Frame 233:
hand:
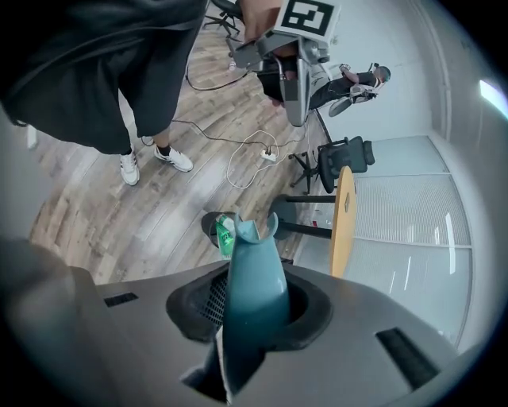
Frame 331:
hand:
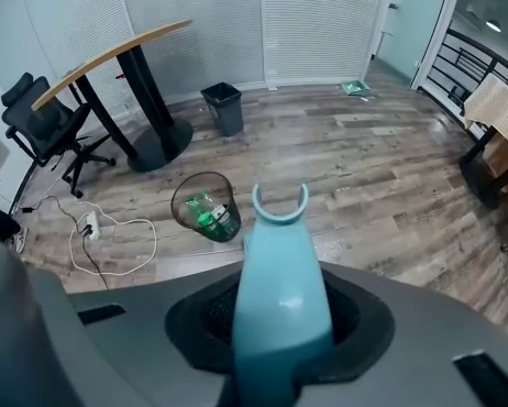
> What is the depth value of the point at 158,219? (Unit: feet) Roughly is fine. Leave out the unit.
3
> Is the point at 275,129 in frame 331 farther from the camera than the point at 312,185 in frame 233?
No
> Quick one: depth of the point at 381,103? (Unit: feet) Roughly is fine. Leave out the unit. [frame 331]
4
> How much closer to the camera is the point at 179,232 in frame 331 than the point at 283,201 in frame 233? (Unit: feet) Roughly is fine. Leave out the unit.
2
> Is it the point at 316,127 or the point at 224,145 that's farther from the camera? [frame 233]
point at 316,127
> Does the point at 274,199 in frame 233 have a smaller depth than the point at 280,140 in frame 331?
No
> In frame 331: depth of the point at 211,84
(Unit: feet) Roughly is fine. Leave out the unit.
4
